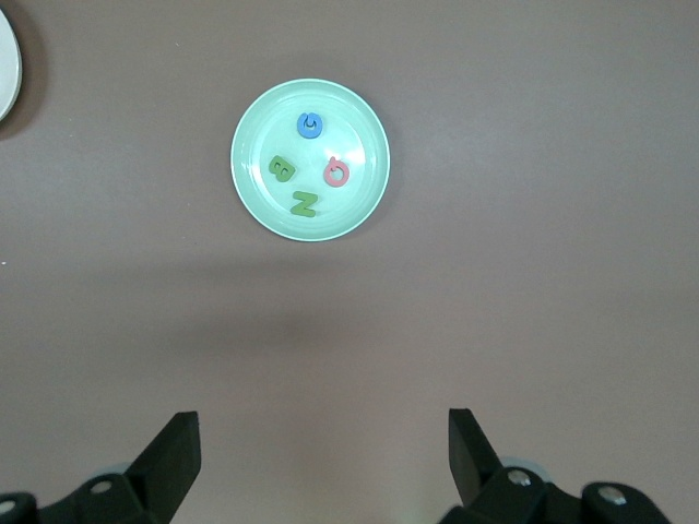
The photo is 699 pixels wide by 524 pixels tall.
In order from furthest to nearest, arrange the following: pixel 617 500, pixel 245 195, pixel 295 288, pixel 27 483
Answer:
pixel 27 483, pixel 295 288, pixel 245 195, pixel 617 500

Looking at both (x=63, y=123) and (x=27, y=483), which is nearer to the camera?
(x=63, y=123)

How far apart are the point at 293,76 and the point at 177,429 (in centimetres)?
49.2

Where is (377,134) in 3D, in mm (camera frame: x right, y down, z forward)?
(31, -161, 526)

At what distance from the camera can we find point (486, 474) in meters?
0.11

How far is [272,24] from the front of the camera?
52.2 centimetres

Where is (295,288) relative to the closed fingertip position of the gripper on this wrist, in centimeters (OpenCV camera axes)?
(-6.6, -2.6, 41.0)

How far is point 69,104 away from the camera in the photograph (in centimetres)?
54.1

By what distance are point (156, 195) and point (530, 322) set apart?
53.0 cm

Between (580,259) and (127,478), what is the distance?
58.1 centimetres

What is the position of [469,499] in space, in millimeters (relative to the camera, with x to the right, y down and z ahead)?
(34, 68, 120)

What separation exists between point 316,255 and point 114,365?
0.33m

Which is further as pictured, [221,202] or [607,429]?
[607,429]

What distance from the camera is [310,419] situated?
23.70 inches

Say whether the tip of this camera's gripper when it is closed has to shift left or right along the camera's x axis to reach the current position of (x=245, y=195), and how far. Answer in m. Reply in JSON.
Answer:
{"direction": "left", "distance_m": 0.125}

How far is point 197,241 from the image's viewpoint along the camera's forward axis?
56.6 centimetres

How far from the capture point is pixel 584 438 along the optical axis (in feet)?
1.97

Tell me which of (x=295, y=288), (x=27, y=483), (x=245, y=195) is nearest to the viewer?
(x=245, y=195)

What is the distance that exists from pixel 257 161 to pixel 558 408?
1.758ft

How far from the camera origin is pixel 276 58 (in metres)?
0.53

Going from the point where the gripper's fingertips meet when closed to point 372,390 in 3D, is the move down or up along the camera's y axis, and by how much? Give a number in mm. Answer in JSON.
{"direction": "down", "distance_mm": 118}

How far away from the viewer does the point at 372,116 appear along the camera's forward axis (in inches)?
20.34

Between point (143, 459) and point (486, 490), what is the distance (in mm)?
92

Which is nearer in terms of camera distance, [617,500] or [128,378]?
[617,500]

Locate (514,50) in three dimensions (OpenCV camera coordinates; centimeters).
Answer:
(20.2, -26.5, 52.1)

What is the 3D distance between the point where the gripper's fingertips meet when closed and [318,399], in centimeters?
45.4

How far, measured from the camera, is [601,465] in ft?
1.98
